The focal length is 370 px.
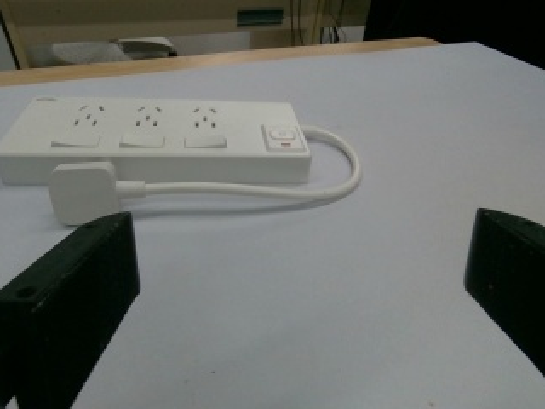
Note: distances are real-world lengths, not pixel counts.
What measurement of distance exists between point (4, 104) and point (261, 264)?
28.5 cm

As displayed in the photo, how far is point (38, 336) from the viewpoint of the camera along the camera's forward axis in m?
0.059

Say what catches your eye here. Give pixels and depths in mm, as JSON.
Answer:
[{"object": "strip", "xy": [157, 142], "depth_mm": 258}, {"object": "flat white plug", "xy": [82, 193], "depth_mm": 216}]

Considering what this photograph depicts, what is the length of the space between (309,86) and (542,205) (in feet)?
0.836

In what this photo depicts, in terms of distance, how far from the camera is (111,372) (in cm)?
16.2

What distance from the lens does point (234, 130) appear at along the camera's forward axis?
0.932 feet

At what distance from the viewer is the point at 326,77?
45.2 cm

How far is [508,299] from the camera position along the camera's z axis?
84 millimetres

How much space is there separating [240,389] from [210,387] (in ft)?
0.045

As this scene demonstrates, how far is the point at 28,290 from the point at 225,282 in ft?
0.486

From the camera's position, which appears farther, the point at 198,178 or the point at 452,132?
the point at 452,132

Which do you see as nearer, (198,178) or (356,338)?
(356,338)

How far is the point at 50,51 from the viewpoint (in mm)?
1655

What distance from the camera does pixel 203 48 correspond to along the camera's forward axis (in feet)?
6.726

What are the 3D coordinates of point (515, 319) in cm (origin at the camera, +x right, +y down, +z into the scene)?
(5.4, 2.5, 8.3)

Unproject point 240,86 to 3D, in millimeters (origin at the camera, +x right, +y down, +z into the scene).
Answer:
(-35, -130, 406)

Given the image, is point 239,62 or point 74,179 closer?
point 74,179

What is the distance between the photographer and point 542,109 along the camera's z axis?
1.462 feet
